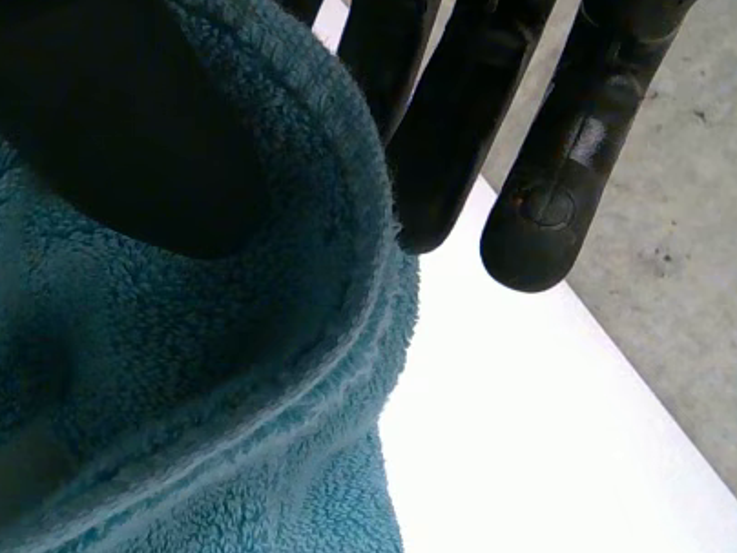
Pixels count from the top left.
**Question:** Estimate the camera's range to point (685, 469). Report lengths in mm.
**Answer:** I'd estimate 565 mm.

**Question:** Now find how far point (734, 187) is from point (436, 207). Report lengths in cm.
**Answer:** About 54.2 cm apart.

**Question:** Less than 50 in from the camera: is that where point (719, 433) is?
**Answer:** Yes.

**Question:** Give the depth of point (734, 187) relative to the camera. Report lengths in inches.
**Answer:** Looks like 23.2 in.

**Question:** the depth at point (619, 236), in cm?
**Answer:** 63.3 cm, roughly.

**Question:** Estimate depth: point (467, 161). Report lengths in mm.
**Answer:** Estimated at 128 mm.

